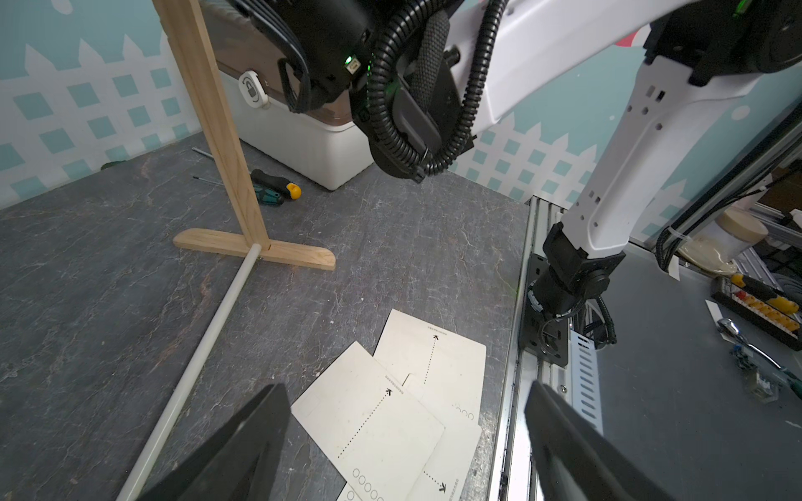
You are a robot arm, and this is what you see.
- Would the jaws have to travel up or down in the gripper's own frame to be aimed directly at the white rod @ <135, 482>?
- It's down in the gripper's frame.
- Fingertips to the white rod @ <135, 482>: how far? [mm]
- I'd put it at 298 millimetres.
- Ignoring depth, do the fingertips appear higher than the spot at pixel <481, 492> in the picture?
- Yes.
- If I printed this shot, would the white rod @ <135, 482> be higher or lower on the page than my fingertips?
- In the shot, the white rod @ <135, 482> appears lower than the fingertips.
